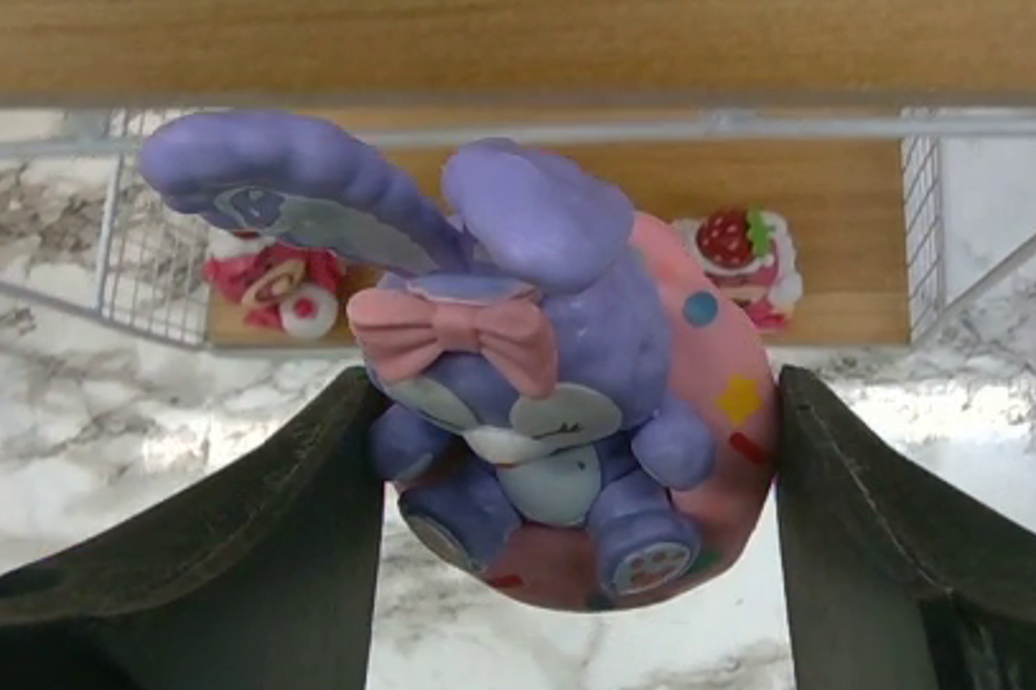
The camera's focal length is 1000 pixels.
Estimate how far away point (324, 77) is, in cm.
17.6
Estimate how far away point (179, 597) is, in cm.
7.2
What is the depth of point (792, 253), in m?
0.367
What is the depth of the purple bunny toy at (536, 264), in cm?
11.6
